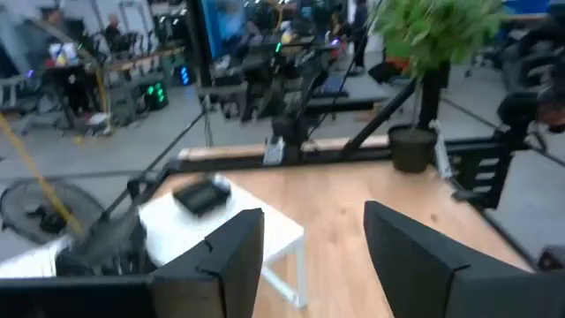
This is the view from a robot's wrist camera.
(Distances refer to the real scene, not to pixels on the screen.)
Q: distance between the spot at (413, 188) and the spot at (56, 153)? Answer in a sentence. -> I'd say 4.01 m.
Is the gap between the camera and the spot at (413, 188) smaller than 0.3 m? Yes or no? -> No.
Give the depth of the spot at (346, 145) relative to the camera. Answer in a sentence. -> I'd say 0.78 m.
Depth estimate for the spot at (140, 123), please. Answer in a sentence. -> The spot at (140, 123) sits about 4.10 m away.
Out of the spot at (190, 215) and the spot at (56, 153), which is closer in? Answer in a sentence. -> I'd say the spot at (190, 215).
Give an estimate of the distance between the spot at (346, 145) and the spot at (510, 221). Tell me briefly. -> Estimated: 1.44 m.
